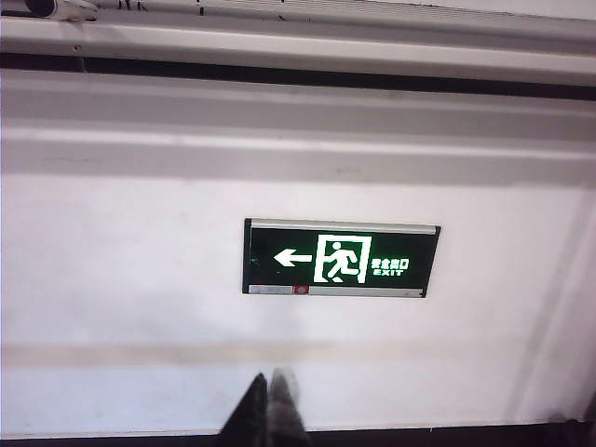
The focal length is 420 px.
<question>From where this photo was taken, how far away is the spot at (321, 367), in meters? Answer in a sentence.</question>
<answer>The camera is separated from the spot at (321, 367) by 0.569 meters.</answer>
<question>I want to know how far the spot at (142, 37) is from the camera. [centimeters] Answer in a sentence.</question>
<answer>Measured from the camera, the spot at (142, 37) is 31.4 centimeters away.</answer>
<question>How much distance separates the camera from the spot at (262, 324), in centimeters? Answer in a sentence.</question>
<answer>Along the camera's viewing axis, the spot at (262, 324) is 52.9 centimeters out.</answer>
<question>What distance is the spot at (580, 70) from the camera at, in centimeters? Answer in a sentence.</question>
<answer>The range from the camera to the spot at (580, 70) is 36.7 centimeters.</answer>
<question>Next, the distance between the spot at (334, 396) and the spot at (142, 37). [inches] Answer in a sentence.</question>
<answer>Going straight from the spot at (334, 396) to the spot at (142, 37) covers 19.6 inches.</answer>
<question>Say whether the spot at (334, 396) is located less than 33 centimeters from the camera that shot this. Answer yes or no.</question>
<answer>No.</answer>
